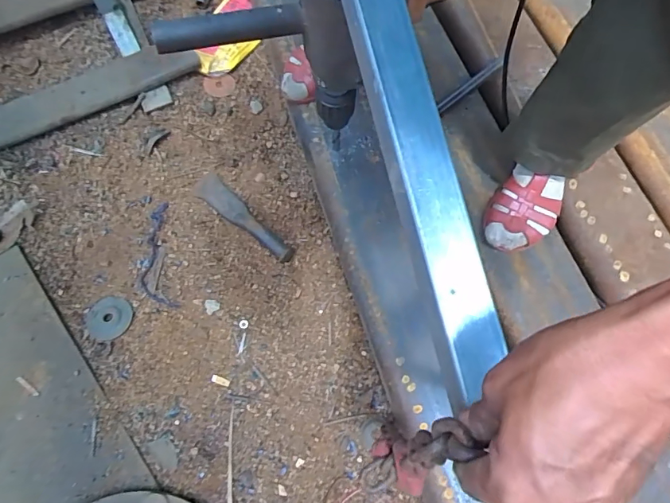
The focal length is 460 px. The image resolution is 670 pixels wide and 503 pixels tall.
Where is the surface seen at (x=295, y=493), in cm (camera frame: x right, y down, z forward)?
(-5.8, 35.5, 67.2)

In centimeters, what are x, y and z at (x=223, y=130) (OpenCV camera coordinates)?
(-21.7, -23.5, 89.7)

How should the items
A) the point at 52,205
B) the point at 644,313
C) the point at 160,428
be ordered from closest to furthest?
the point at 644,313 < the point at 160,428 < the point at 52,205

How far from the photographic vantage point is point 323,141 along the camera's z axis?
2.527 ft

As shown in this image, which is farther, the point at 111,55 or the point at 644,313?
the point at 111,55

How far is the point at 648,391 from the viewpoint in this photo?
0.18m

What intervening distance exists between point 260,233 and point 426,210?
505mm

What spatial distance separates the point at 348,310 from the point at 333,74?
1.265 ft

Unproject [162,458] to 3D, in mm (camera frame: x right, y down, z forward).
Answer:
(-258, 309, 686)

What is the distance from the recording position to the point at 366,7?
0.35 m

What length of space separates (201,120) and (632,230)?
78.3 cm

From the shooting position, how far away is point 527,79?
0.82 meters

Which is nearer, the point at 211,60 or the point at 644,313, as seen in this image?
the point at 644,313

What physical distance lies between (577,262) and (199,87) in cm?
76.1

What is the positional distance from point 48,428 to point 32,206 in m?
0.39

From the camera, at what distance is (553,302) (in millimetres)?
672

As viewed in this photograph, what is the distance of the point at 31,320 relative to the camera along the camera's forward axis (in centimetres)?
75.7

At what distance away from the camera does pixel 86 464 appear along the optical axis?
2.208ft

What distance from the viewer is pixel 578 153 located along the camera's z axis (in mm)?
602

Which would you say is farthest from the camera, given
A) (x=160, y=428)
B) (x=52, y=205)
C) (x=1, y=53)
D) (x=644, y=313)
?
(x=1, y=53)

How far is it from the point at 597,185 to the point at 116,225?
0.82 metres

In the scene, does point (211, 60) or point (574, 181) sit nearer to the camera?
point (574, 181)

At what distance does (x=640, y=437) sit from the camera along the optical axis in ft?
0.61
